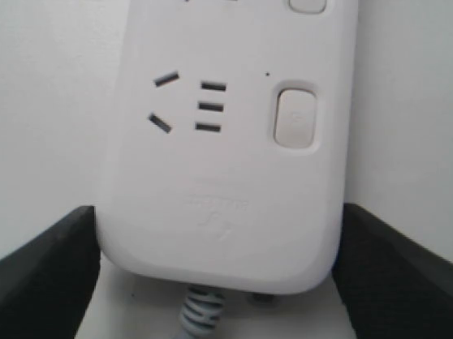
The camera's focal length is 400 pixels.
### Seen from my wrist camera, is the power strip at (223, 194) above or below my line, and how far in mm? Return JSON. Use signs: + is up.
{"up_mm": 22}

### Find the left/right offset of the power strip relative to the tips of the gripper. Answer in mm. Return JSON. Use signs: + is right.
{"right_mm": 1}

